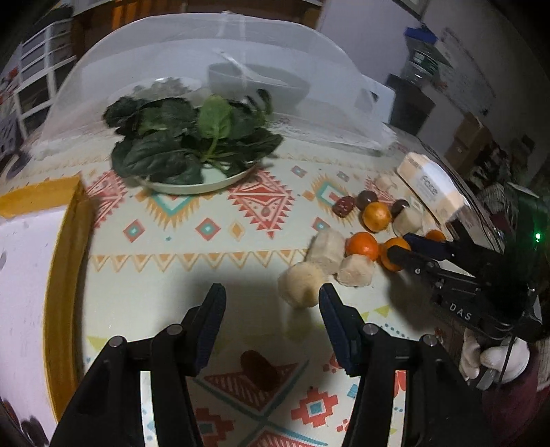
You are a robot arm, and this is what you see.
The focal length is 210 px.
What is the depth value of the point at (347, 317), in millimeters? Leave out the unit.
82
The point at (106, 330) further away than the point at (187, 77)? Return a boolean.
False
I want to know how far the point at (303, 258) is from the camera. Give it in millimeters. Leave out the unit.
189
